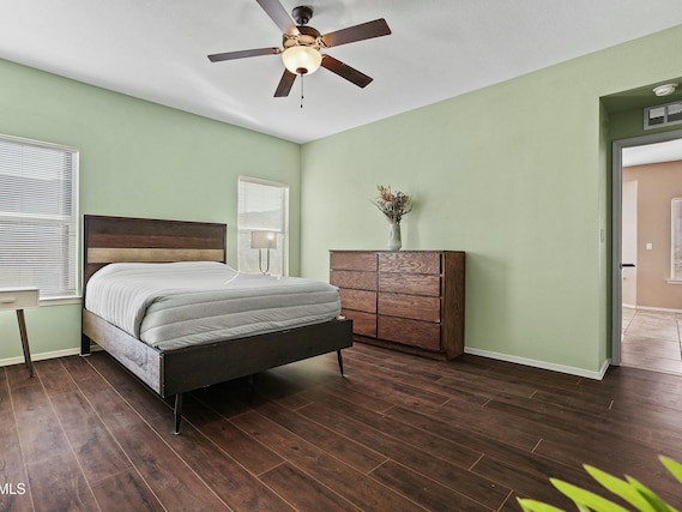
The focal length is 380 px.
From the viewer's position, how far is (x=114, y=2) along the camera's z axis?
2.48m

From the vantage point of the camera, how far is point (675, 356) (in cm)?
381

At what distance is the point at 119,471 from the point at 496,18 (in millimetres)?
3566

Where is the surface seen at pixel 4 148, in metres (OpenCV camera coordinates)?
(-2.94, -0.94, 3.20)

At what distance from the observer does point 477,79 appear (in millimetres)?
3648

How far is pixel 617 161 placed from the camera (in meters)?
3.60

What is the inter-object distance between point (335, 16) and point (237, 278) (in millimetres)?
2231

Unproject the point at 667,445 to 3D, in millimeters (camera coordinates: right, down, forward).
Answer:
(1771, 1032, 2146)

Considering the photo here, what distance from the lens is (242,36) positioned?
288 centimetres

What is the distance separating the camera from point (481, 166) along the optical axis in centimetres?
385

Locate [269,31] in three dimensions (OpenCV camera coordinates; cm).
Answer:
(-54, -167, 283)

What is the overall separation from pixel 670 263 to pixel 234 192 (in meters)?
7.04

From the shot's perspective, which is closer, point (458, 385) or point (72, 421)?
point (72, 421)

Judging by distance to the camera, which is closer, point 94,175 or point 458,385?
point 458,385

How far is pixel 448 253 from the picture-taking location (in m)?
3.66

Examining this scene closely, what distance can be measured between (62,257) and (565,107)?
476 centimetres

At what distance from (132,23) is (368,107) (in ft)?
7.94

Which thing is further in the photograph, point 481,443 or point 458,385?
point 458,385

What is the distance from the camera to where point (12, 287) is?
10.6ft

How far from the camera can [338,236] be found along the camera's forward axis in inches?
205

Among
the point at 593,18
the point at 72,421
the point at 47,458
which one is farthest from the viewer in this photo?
the point at 593,18

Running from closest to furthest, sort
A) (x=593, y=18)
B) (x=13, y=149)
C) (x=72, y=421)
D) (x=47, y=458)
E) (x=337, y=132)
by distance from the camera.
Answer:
1. (x=47, y=458)
2. (x=72, y=421)
3. (x=593, y=18)
4. (x=13, y=149)
5. (x=337, y=132)

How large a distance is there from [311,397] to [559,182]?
2.75 m
